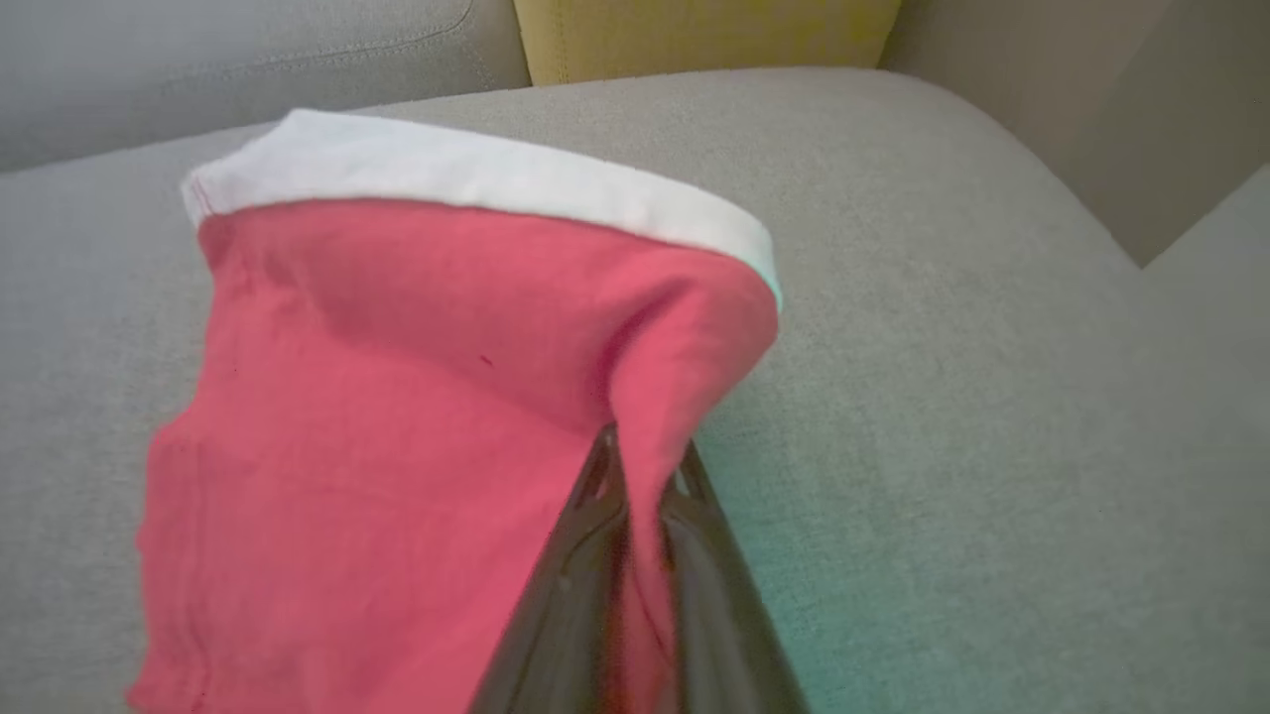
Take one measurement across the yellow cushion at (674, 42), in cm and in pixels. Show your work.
Real size ≈ 30.4 cm
Opposite edges: (523, 42), (884, 42)
Size in pixels = 884 − 523 = 361 px
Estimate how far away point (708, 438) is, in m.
0.167
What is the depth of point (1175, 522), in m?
0.157
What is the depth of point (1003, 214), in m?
0.232
